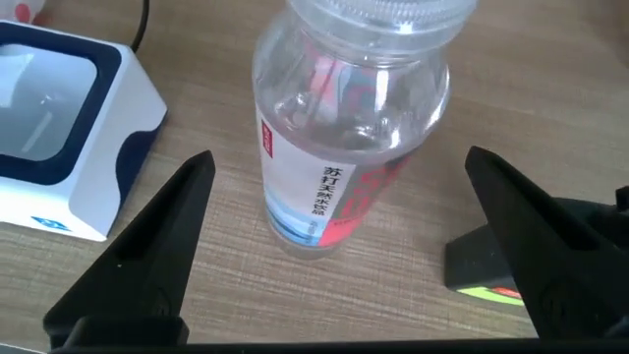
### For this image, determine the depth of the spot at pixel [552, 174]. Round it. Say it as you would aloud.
twenty-seven centimetres

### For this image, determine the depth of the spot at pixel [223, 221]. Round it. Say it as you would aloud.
twenty-three centimetres

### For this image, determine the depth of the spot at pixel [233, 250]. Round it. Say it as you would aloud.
twenty-two centimetres

